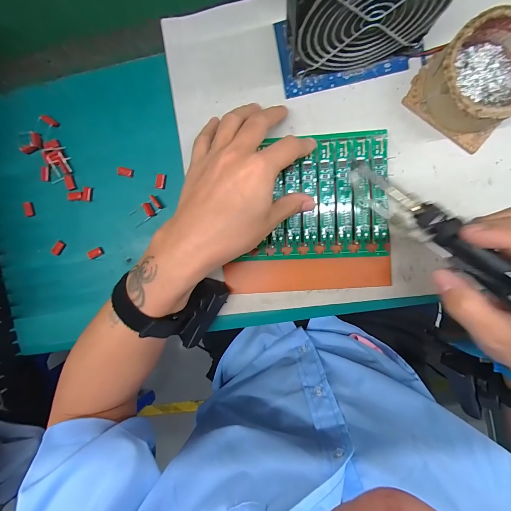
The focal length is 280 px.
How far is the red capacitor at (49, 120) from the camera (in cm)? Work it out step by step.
Edges: (41, 115), (58, 127)
Physical size ≈ 2.3 cm
Apparent size = √((58 - 41)² + (127 - 115)²) = 21 px
Depth = focal length × physical size / apparent size = 280 × 2.3 / 21 = 30.7 cm
